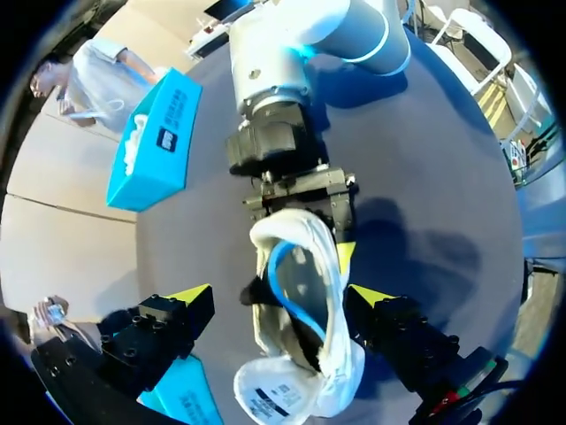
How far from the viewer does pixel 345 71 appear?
0.257m

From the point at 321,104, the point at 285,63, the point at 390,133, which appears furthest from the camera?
the point at 321,104

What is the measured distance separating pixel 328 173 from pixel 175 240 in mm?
374

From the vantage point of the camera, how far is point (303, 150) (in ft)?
0.479

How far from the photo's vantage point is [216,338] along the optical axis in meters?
0.296

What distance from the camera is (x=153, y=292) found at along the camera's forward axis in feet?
1.370

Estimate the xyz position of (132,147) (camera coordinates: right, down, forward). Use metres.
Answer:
(-0.463, -0.216, 0.414)

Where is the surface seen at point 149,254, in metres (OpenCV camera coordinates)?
(-0.385, 0.110, 0.444)

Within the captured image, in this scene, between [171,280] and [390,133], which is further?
[171,280]

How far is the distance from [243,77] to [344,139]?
0.534 feet

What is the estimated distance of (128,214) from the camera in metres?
1.261

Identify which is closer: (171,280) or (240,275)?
(240,275)

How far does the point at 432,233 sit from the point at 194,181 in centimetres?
44.5

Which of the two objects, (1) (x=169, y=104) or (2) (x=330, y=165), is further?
(1) (x=169, y=104)

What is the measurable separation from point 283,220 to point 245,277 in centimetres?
17.7

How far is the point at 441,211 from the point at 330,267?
172 millimetres

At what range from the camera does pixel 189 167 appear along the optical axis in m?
0.400

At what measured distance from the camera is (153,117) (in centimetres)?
31.2

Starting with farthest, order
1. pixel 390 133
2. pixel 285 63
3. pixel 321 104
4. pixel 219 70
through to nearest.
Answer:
pixel 219 70 → pixel 321 104 → pixel 390 133 → pixel 285 63

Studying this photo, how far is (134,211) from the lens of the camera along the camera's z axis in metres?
0.487

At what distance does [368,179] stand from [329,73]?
0.761 feet

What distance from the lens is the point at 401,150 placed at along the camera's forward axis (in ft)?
0.676

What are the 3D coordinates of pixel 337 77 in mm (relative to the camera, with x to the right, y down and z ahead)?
(104, -257, 263)
